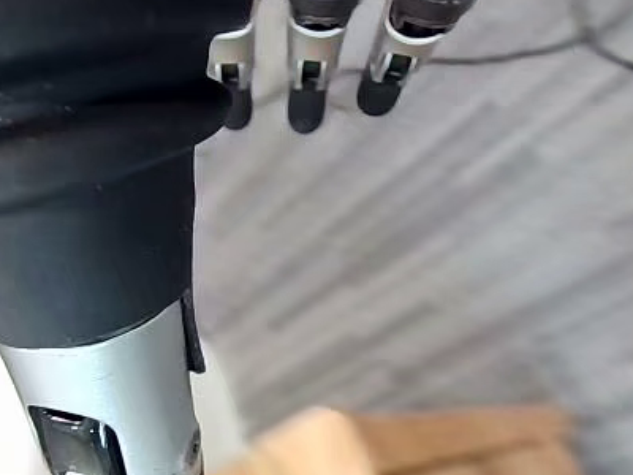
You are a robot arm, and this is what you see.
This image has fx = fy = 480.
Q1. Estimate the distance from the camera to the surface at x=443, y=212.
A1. 71.7 centimeters

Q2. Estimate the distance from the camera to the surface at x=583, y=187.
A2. 62.2 centimeters

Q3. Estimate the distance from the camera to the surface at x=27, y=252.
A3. 5.7 centimeters

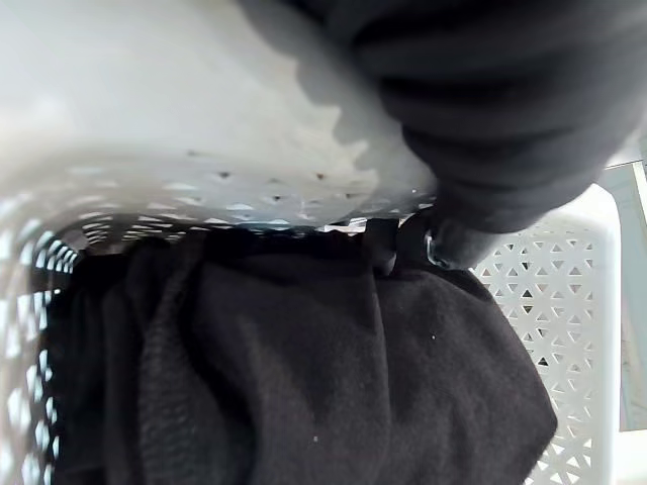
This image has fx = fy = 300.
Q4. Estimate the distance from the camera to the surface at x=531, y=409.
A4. 12.3 centimeters

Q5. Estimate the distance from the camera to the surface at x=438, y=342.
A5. 11.6 centimeters

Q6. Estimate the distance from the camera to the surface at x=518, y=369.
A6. 12.7 centimeters

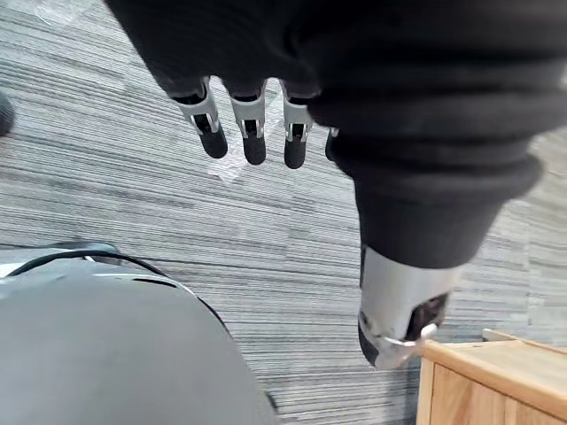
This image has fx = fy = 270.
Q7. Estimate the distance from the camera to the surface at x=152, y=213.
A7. 50.8 centimeters

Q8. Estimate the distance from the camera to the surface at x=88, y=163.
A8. 47.6 centimeters

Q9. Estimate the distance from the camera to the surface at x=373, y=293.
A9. 8.6 centimeters

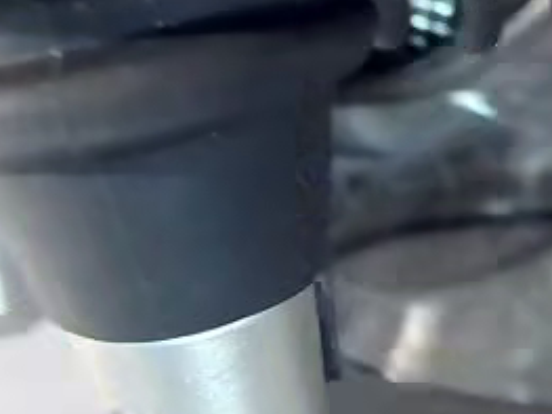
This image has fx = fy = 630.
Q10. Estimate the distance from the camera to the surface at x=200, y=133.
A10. 6.2 centimeters

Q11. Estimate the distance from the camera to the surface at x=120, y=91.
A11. 5.9 centimeters

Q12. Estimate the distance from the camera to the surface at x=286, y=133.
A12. 6.4 centimeters

